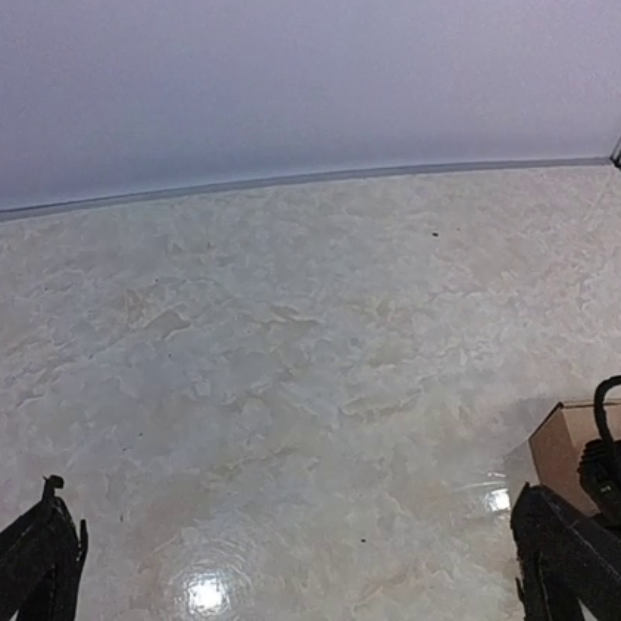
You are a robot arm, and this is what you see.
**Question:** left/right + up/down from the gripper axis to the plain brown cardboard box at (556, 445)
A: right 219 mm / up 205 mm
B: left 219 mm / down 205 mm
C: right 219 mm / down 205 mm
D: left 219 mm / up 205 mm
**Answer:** C: right 219 mm / down 205 mm

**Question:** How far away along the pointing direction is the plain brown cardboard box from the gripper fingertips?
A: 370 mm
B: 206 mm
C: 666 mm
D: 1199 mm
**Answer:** B: 206 mm

